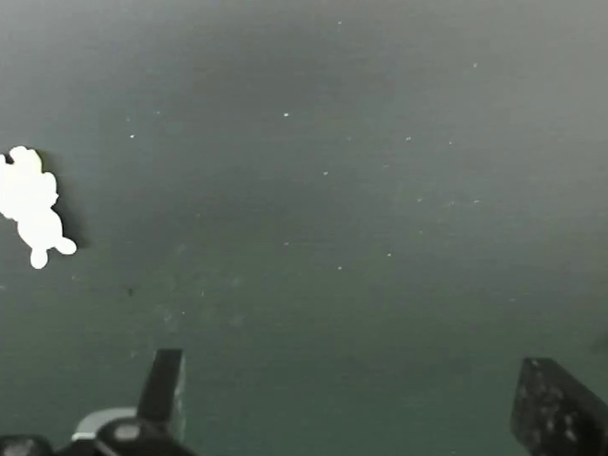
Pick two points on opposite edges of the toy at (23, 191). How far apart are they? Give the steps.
True span ≈ 8.2 cm
Endpoints: (6, 155), (51, 249)
Span in pixels = √((51 − 6)² + (249 − 155)²) = 104 px
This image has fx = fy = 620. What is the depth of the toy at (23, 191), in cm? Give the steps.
Distance = focal length × true span / span in pixels = 620 × 8.2 / 104 = 48.9 cm
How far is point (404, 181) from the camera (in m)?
0.52
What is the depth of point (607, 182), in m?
0.53
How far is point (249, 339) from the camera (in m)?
0.61
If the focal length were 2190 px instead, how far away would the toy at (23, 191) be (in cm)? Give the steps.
Distance = focal length × true span / span in pixels = 2190 × 8.2 / 104 = 172.7 cm
